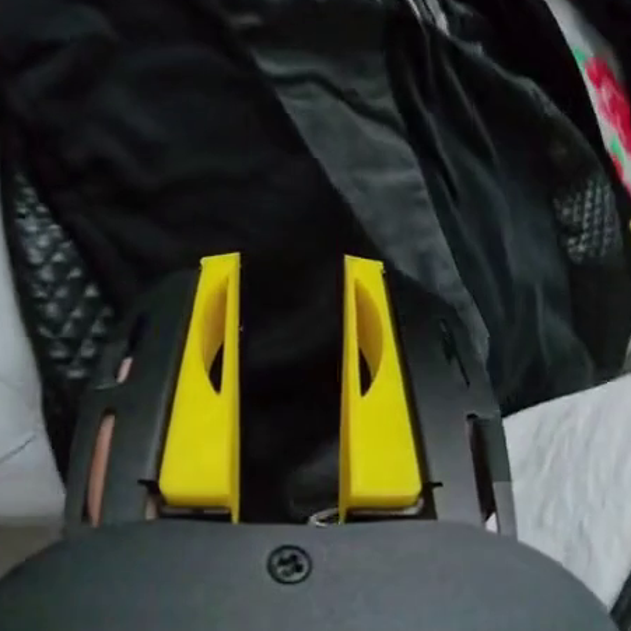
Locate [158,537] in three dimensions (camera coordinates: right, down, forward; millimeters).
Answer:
(-23, 34, 52)

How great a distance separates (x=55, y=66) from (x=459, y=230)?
0.277m

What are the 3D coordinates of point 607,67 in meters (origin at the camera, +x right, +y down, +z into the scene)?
(0.505, -0.392, 0.467)

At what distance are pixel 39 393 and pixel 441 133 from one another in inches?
12.24

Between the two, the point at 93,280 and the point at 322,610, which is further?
the point at 93,280

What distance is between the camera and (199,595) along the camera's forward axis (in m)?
0.046

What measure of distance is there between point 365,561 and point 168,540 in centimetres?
2.9

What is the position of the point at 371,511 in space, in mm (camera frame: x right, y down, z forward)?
(10, 36, 67)

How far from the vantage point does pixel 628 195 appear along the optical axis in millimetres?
426

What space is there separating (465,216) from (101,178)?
239 millimetres

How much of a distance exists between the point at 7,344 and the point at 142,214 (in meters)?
0.101

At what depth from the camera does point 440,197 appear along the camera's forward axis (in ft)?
0.860

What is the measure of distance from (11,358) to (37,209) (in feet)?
0.260

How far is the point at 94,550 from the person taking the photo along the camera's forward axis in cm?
4.8

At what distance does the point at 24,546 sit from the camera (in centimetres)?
16.6

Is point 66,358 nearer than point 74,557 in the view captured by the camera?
No

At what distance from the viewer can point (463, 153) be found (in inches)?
10.76

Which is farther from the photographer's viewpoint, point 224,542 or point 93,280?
point 93,280

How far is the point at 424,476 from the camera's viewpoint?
0.070 metres

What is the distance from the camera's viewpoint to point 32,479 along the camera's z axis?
0.554ft

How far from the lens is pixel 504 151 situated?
295 mm
